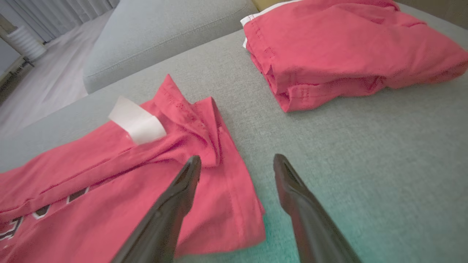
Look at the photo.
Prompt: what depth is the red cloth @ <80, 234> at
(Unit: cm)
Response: 13.7 cm, roughly.

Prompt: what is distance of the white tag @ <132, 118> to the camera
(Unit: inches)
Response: I'd estimate 6.2 in.

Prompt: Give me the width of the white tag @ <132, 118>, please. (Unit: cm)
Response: Somewhere near 2.4 cm.

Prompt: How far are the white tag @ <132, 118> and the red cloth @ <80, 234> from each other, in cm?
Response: 10.2 cm or so.

